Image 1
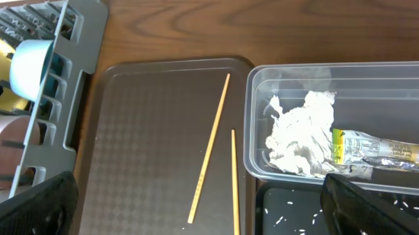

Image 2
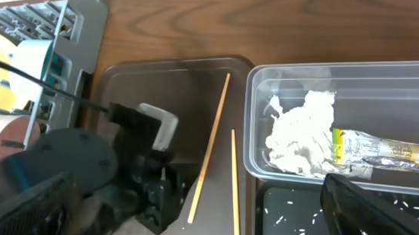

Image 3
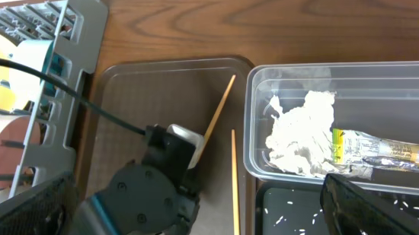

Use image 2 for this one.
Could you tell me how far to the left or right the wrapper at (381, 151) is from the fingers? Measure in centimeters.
22.6 cm to the right
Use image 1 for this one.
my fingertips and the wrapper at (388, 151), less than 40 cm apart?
Yep
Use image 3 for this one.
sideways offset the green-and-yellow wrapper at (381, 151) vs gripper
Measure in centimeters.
22.6 cm to the right
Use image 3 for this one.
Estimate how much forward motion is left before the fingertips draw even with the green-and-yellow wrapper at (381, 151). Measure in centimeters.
About 17.9 cm
